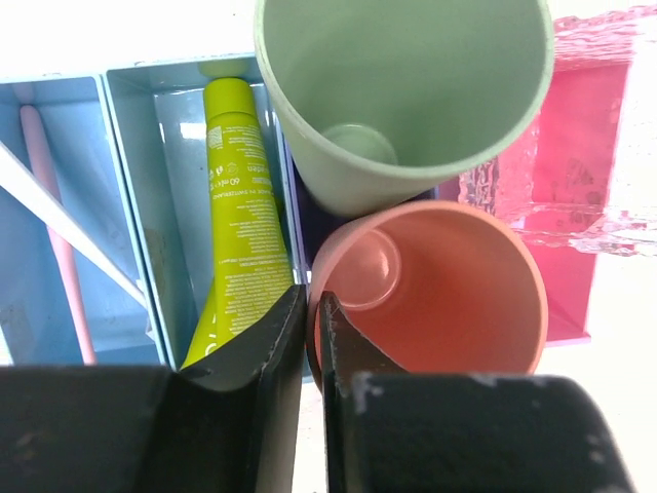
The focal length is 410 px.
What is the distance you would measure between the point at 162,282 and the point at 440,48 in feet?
0.548

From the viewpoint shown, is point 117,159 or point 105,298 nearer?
point 117,159

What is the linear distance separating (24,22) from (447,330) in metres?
0.279

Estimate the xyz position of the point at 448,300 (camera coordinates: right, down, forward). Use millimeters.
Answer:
(57, 23, 188)

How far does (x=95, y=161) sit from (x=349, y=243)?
19.0 centimetres

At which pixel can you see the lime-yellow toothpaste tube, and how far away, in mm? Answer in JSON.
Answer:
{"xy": [241, 205], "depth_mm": 206}

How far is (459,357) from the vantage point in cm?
17.1

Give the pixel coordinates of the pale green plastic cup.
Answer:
(412, 103)

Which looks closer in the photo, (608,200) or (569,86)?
(608,200)

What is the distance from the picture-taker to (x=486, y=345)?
0.164 meters

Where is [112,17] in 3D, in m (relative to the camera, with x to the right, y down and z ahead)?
(-0.122, -0.133, 0.228)

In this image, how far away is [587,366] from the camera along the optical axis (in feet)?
1.131

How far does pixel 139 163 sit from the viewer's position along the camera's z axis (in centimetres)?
20.1

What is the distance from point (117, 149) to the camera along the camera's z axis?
18.1cm

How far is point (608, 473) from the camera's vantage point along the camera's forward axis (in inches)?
1.17

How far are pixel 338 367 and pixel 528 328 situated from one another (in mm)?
102

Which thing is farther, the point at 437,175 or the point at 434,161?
the point at 434,161

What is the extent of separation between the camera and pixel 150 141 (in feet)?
0.732

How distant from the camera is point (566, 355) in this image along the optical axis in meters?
0.338
